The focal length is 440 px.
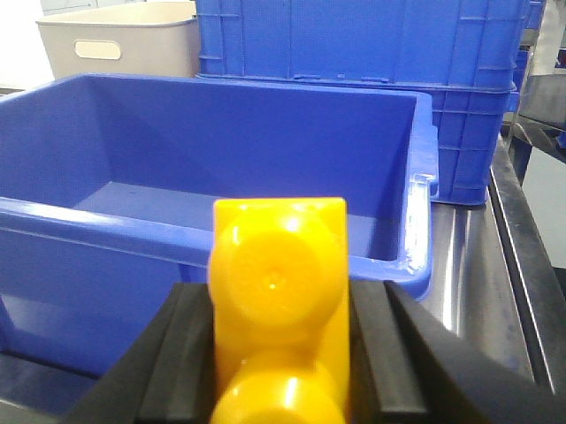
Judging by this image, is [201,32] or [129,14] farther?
[129,14]

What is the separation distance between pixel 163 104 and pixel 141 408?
577mm

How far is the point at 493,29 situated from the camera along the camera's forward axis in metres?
0.514

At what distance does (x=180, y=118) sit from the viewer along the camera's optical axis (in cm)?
60.6

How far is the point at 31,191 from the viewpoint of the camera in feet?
1.806

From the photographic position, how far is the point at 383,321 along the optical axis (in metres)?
0.093

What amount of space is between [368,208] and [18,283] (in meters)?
0.404

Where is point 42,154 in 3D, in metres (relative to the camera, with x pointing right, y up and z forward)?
(-0.302, 0.055, 0.560)

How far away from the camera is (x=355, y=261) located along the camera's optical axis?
0.755 feet

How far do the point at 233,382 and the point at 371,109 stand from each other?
47.8cm

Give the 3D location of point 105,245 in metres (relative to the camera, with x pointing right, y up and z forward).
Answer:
(-0.108, -0.029, 0.271)

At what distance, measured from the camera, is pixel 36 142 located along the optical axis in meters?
0.549

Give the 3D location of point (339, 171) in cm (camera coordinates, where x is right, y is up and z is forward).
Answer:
(7.6, 3.4, 57.1)

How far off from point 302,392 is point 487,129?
572mm

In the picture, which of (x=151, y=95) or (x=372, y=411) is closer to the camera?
(x=372, y=411)

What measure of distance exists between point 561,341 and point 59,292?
41.1cm

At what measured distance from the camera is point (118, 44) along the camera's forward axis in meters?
0.632

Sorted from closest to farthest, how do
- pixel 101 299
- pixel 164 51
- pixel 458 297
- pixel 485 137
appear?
pixel 101 299, pixel 458 297, pixel 485 137, pixel 164 51

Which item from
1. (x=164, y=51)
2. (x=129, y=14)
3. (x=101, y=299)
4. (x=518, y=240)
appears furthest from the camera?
(x=129, y=14)

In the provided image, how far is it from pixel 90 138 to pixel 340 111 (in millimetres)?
362

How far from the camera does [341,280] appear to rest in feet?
0.269

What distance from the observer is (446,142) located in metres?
0.592

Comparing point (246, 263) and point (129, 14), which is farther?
point (129, 14)
